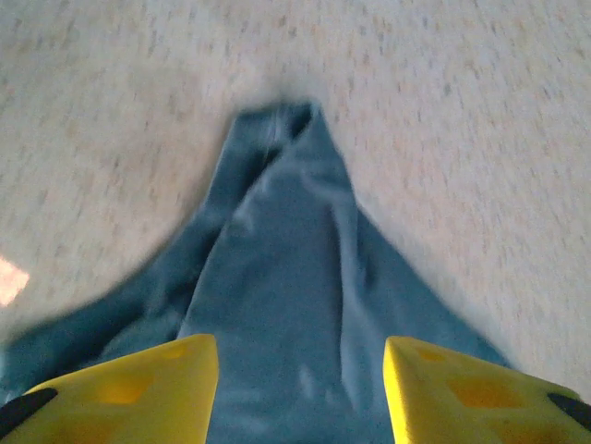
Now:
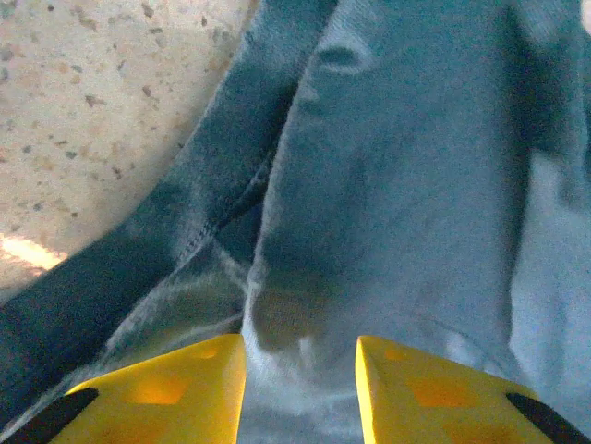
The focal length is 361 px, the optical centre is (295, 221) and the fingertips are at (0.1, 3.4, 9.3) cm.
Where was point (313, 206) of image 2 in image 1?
[219, 293]
